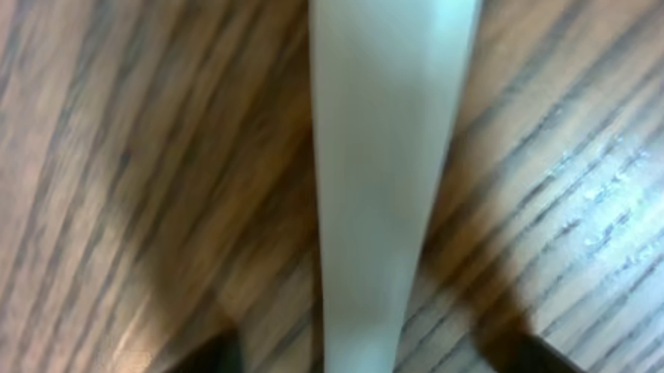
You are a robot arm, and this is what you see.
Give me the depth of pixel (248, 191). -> about 8.3 centimetres
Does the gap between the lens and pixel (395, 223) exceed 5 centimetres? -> yes
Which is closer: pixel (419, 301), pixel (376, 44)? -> pixel (376, 44)
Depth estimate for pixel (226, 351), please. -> about 9.0 centimetres
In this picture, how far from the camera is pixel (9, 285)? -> about 9.5 centimetres
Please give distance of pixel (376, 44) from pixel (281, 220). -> about 3.4 centimetres
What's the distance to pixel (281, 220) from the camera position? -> about 8.5 centimetres
